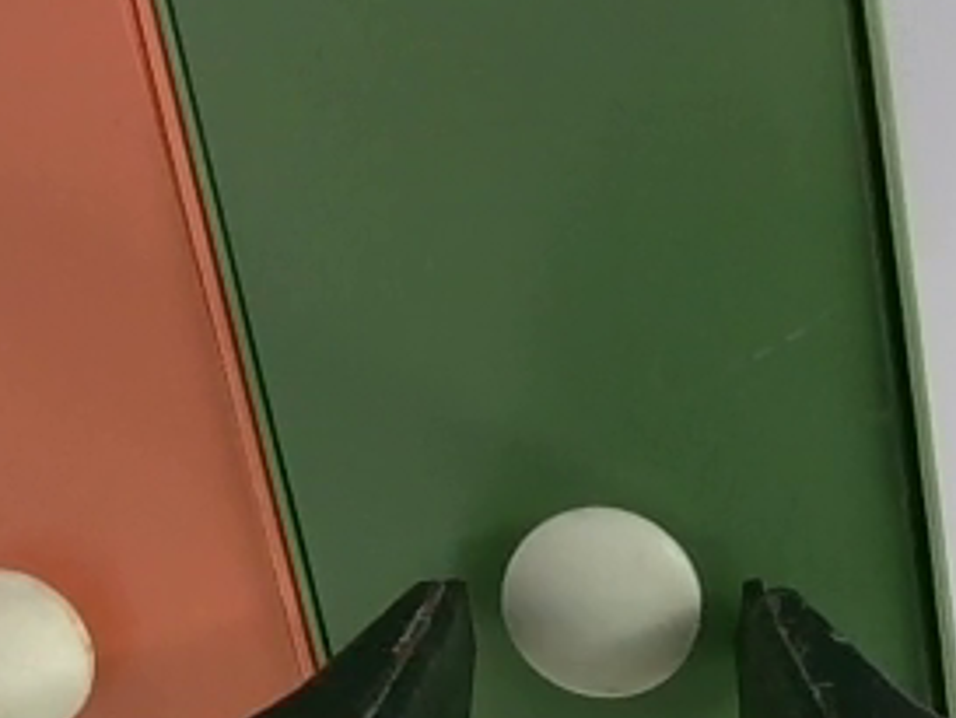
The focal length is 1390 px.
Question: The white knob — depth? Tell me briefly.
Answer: The scene depth at the white knob is 15.2 cm.

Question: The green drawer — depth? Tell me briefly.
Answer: The scene depth at the green drawer is 13.7 cm.

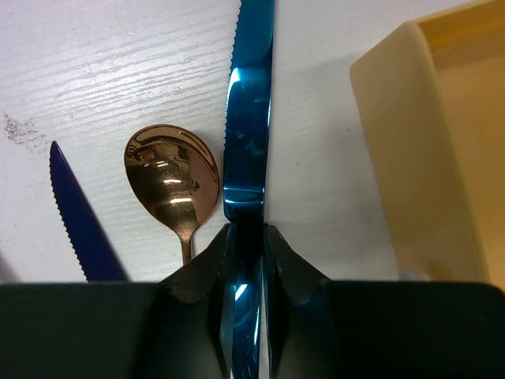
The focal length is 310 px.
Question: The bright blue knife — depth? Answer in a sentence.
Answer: The scene depth at the bright blue knife is 13.6 cm.

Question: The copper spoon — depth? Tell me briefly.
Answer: The scene depth at the copper spoon is 12.1 cm.

